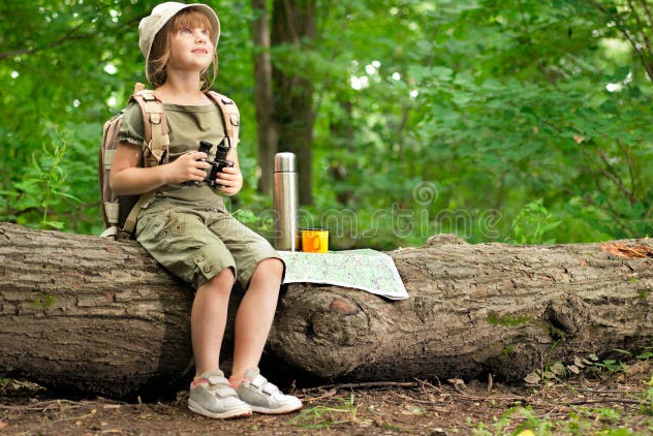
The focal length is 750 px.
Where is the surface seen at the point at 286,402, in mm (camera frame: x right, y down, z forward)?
(-164, 763, 3138)

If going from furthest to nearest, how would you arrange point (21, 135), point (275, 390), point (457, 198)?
point (457, 198)
point (21, 135)
point (275, 390)

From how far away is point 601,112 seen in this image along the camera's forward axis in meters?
5.52

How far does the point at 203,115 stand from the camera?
3.49 metres

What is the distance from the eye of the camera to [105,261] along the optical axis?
3178 millimetres

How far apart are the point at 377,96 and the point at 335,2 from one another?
187 centimetres

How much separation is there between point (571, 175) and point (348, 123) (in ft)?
20.1

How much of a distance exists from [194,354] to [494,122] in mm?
3611

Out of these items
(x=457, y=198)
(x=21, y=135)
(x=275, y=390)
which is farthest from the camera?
(x=457, y=198)

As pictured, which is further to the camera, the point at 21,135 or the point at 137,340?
the point at 21,135

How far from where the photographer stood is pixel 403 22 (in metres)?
11.3

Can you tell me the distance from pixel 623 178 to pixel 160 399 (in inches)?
239

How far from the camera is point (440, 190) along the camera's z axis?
32.6 feet

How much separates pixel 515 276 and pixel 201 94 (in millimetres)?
1792

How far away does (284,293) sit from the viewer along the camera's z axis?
3.39m

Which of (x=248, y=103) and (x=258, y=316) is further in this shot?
(x=248, y=103)

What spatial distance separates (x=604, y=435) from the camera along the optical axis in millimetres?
2468

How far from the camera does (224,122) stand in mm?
3573

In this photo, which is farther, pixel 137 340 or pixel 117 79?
pixel 117 79

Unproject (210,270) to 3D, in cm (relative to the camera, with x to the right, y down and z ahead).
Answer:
(-47, 21, 308)

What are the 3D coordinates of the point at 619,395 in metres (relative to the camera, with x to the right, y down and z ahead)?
(1.37, 0.83, 3.47)

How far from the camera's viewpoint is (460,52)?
7288mm

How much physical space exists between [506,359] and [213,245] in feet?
5.15
